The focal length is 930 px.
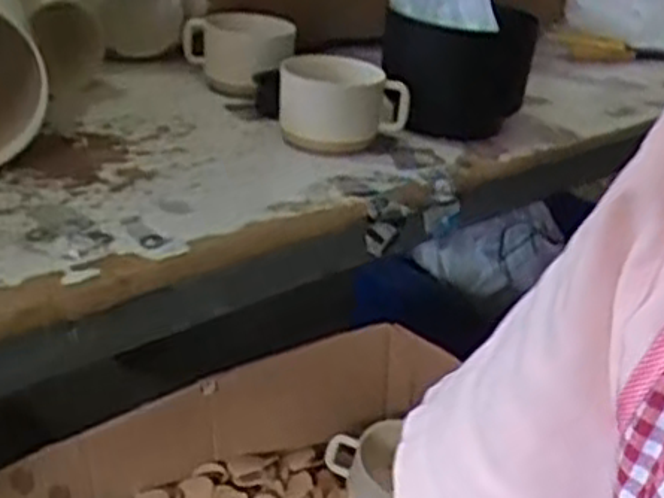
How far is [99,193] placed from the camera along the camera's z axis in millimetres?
699

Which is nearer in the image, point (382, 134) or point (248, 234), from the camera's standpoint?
point (248, 234)

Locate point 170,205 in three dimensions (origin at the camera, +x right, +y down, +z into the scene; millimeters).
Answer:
(-116, -32, 675)

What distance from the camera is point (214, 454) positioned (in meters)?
0.79

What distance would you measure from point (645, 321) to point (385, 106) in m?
0.59

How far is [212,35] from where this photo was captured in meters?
0.96

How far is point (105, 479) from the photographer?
2.386 feet

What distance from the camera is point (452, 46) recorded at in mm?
844

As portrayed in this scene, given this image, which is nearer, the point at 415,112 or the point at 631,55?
the point at 415,112

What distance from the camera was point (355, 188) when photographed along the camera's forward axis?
74.6cm

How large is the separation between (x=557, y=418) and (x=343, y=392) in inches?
21.93

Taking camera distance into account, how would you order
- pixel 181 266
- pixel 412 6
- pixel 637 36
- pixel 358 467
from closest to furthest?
pixel 181 266, pixel 358 467, pixel 412 6, pixel 637 36

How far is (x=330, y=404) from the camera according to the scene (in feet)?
2.76

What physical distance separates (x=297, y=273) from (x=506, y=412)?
1.259 feet

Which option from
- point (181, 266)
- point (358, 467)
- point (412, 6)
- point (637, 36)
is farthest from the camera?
point (637, 36)

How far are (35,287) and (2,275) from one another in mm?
22

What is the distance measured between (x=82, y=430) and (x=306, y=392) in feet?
0.68

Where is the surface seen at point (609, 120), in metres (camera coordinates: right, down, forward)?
(0.298, -0.139, 0.991)

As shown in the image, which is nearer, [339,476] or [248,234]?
[248,234]

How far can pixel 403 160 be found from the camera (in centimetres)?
81.9

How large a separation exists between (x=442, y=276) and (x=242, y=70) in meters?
0.74

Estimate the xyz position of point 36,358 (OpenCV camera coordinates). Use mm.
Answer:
(-174, 64, 553)

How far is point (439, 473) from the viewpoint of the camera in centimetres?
35.1
